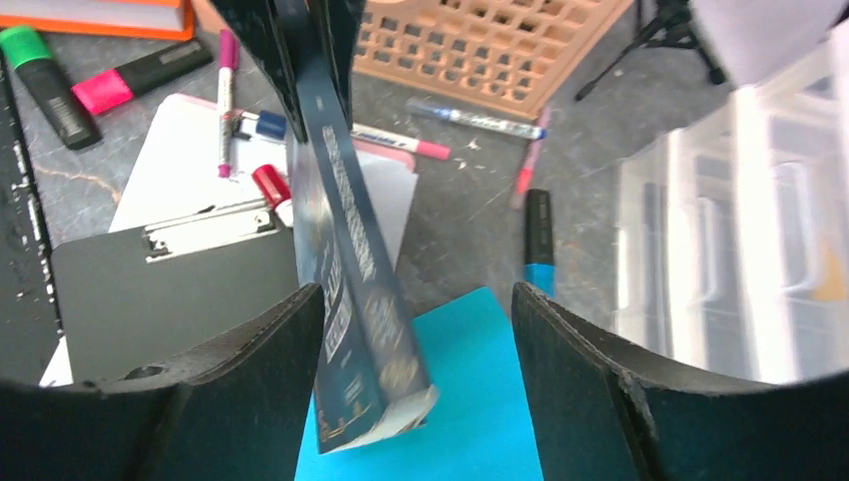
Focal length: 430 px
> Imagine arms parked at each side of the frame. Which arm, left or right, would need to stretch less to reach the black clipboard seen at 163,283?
left
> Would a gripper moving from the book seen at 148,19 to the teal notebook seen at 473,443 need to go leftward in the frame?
no
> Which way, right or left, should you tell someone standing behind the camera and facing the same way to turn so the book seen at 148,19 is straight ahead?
left
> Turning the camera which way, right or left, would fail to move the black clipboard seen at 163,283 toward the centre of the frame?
right
